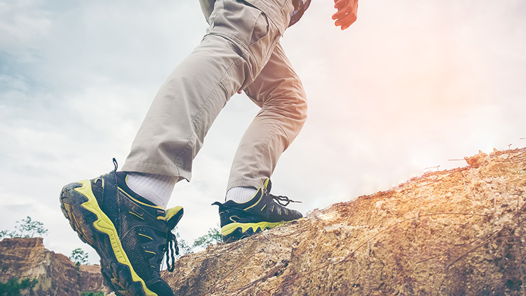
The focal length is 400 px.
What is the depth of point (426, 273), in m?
0.610
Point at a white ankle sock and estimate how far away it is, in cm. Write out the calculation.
Position in the image: (152, 186)
Edge pixels: (126, 179), (172, 192)
Apparent size = √((172 - 126)² + (192 - 179)²) = 48 px
True size ≈ 9.0 cm
Depth = focal length · true size / apparent size = 400 · 9.0 / 48 = 75.0 cm
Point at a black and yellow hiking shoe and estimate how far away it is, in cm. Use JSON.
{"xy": [125, 235], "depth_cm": 71.9}
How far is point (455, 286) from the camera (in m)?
0.580
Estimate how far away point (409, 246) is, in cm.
65.9
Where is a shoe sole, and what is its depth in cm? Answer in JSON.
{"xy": [106, 245], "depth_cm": 70.1}
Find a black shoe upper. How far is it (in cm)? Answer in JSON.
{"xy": [138, 229], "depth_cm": 73.6}
